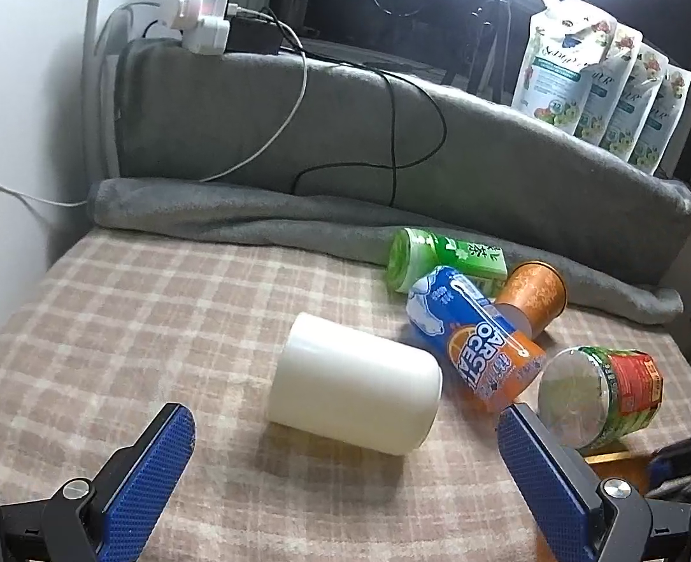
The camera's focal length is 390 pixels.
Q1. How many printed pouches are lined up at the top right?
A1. Four pouches

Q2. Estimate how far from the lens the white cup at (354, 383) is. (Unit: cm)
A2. 21.8

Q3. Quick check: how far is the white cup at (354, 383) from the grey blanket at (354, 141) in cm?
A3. 28.6

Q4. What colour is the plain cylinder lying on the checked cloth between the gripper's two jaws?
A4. White

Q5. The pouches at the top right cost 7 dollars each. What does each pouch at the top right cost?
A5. Each pouch costs 7 dollars.

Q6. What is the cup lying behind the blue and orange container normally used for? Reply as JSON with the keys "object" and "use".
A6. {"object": "cup", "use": "holding drinks"}

